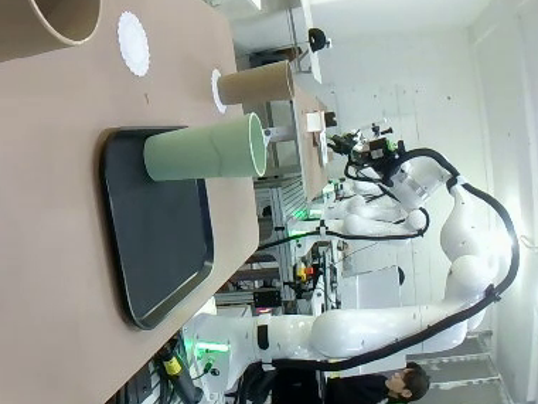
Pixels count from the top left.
<question>Before I do anything, I need to know how wide the mint cup located at (227,149) is. (Unit: millimetres)</question>
<answer>68</answer>
<question>Give me the range from the camera to the mint cup located at (227,149). (Unit: millimetres)</question>
<answer>654</answer>
<question>Can you tell how far the doily located at (132,36) is from the camera? (Unit: millimetres)</question>
<answer>697</answer>
<question>Between the doily located at (132,36) and the mint cup located at (227,149), what's the distance? (Unit: millimetres)</question>
<answer>228</answer>
<question>Need to know how long the mint cup located at (227,149) is before moving on. (Unit: millimetres)</question>
<answer>169</answer>
